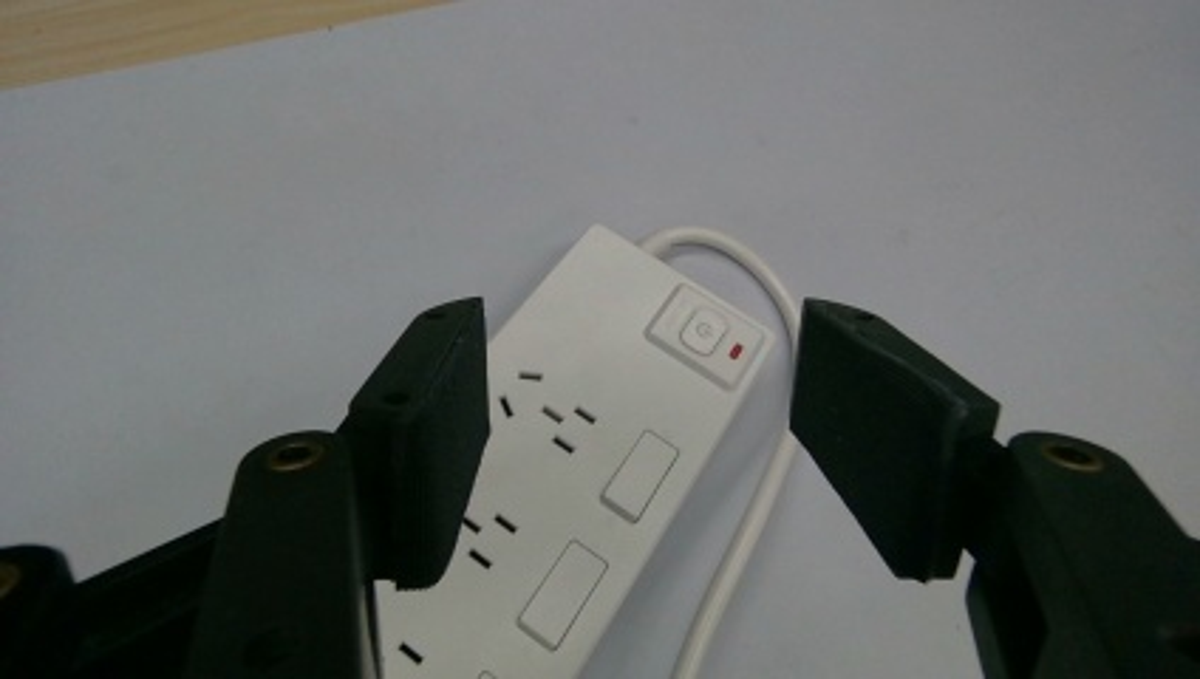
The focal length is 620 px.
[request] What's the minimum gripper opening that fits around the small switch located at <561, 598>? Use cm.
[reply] about 1.4cm
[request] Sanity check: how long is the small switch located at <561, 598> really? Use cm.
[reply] about 2.9cm
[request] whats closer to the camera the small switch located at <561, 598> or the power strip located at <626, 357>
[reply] the small switch
